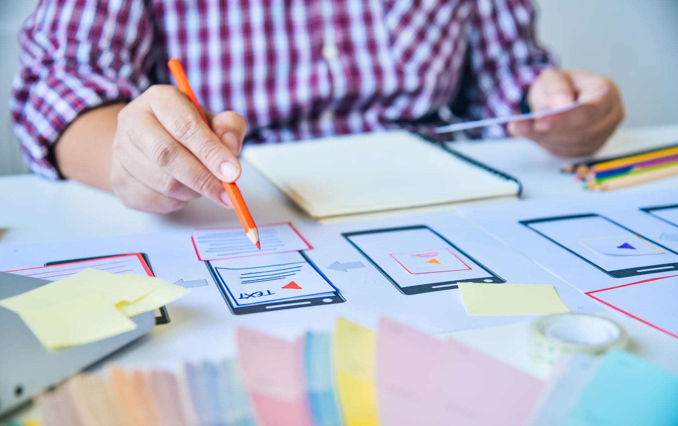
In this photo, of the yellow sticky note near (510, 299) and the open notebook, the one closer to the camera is the yellow sticky note.
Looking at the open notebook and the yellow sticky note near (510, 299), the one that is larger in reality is the open notebook.
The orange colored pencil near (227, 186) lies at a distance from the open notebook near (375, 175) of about 7.6 in.
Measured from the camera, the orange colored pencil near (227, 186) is 27.5 in away.
